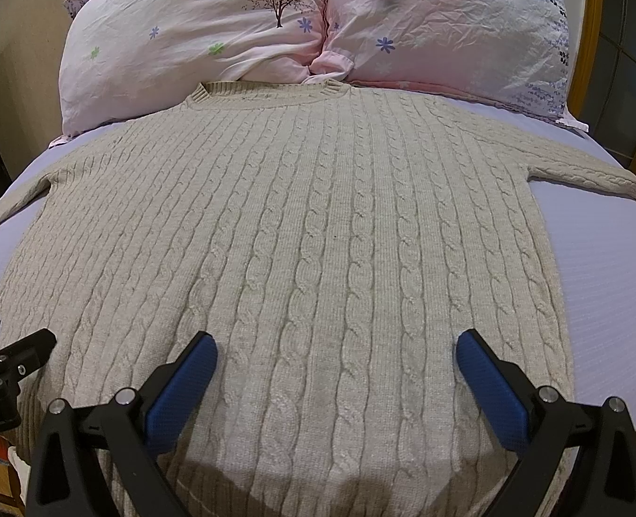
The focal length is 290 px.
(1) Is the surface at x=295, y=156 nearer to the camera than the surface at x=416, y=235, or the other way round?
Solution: The surface at x=416, y=235
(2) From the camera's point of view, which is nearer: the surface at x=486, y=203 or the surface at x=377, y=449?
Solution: The surface at x=377, y=449
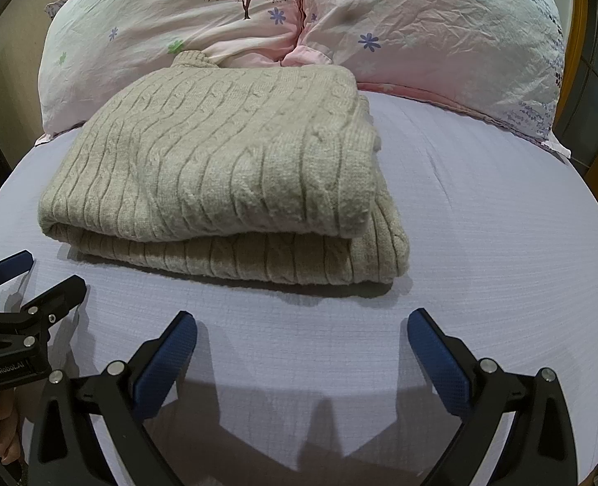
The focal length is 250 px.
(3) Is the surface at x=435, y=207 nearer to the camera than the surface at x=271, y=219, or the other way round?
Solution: The surface at x=271, y=219
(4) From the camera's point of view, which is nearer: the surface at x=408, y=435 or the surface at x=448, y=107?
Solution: The surface at x=408, y=435
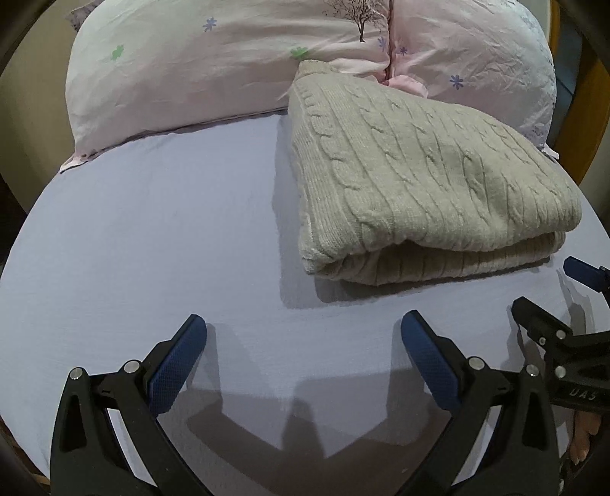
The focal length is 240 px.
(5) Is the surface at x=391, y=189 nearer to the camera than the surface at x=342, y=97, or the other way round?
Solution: The surface at x=391, y=189
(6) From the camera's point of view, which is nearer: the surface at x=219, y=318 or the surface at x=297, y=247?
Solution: The surface at x=219, y=318
